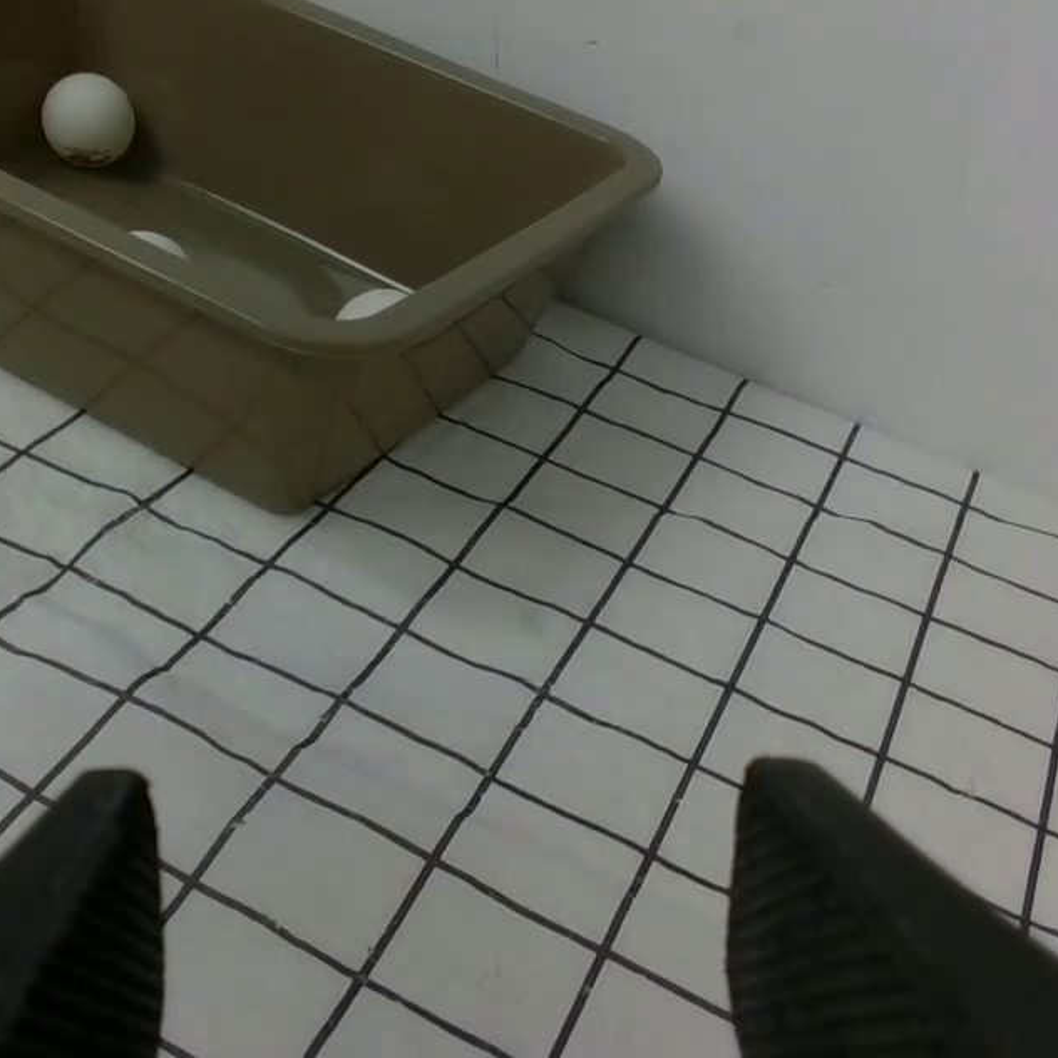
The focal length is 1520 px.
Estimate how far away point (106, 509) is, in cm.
49.0
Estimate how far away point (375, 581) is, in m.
0.479
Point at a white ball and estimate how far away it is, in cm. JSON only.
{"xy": [89, 118], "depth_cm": 65.8}
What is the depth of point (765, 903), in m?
0.107
